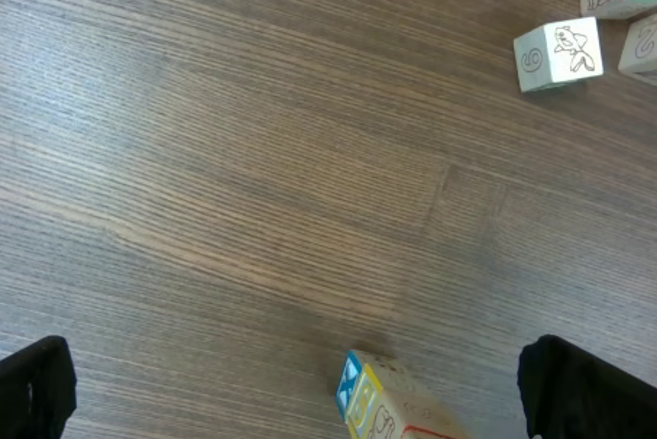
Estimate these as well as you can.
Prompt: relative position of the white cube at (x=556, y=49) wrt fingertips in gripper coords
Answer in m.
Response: 0.129 meters right, 0.034 meters up and 0.176 meters forward

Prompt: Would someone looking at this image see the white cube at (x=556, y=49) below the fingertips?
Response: no

